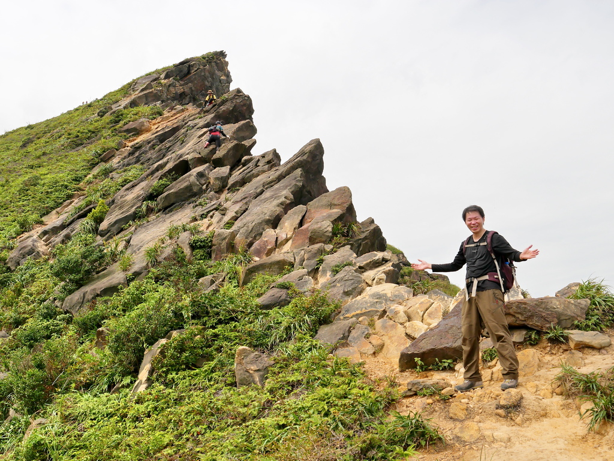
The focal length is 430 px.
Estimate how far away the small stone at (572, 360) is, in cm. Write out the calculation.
Endpoints: (562, 359), (583, 359)
True span ≈ 27.8 cm
Apparent span = 583 - 562 = 21 px
Distance from the camera = focal length × true span / apparent span = 430 × 27.8 / 21 = 569.2 cm
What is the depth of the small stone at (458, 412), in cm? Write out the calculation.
Endpoints: (448, 411), (466, 411)
True span ≈ 20.9 cm
Apparent span = 466 - 448 = 18 px
Distance from the camera = focal length × true span / apparent span = 430 × 20.9 / 18 = 499.3 cm
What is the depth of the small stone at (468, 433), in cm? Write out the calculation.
Endpoints: (453, 432), (480, 432)
True span ≈ 29.4 cm
Apparent span = 480 - 453 = 27 px
Distance from the camera = focal length × true span / apparent span = 430 × 29.4 / 27 = 468.2 cm
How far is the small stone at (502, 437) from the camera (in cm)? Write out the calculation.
Endpoints: (492, 436), (510, 438)
True span ≈ 18.1 cm
Apparent span = √((510 - 492)² + (438 - 436)²) = 18 px
Distance from the camera = focal length × true span / apparent span = 430 × 18.1 / 18 = 432.4 cm
